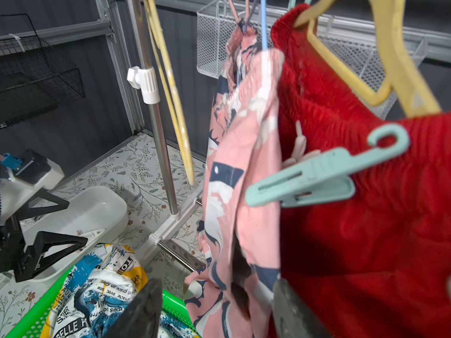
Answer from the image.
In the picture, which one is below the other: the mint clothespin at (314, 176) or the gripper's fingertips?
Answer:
In the picture, the gripper's fingertips are below the mint clothespin at (314, 176).
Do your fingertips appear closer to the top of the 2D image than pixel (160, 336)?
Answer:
Yes.
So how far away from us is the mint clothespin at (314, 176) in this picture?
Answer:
It's 9.9 cm away.
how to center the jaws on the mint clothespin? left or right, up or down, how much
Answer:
Go 4.6 cm right and 4.3 cm up.
